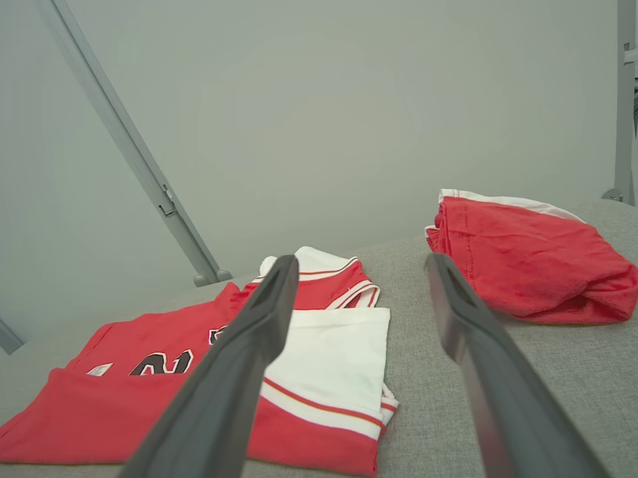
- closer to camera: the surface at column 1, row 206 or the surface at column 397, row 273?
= surface at column 397, row 273
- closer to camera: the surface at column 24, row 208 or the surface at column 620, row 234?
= surface at column 620, row 234
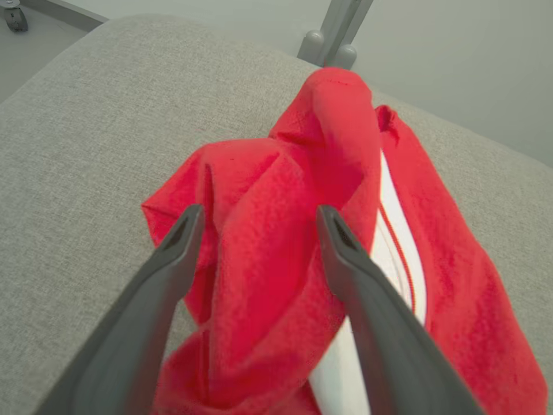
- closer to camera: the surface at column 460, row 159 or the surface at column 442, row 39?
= surface at column 460, row 159
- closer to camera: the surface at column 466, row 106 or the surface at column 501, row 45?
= surface at column 501, row 45
